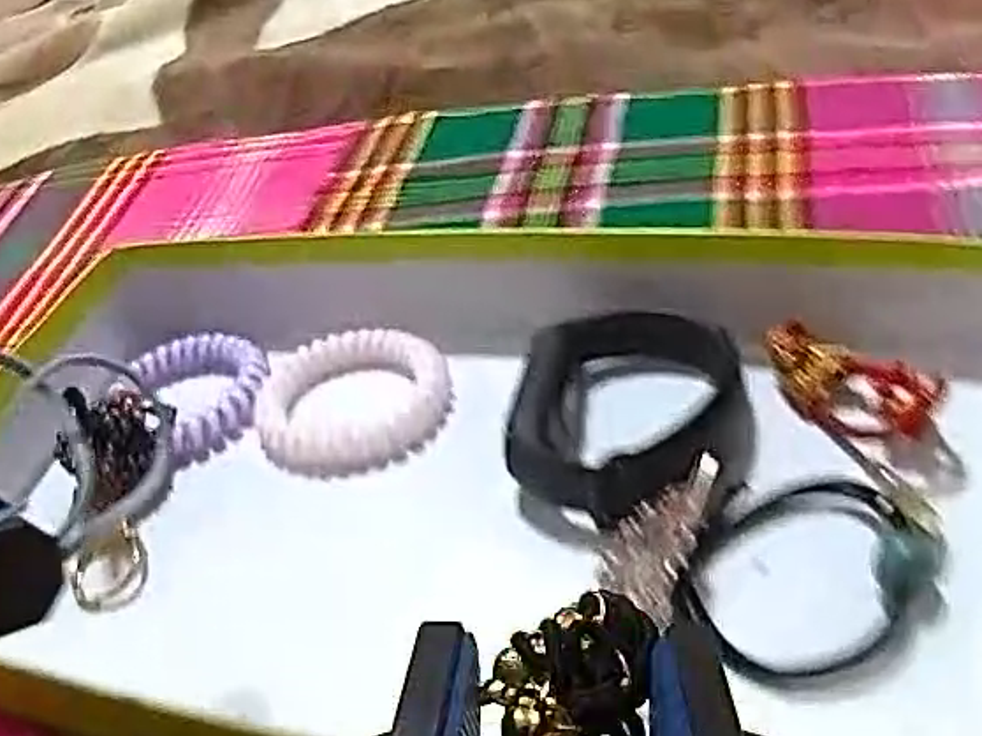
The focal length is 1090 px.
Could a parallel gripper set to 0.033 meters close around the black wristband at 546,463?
no
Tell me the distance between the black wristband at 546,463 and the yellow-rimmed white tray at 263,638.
0.077 meters
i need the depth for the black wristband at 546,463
0.241 meters
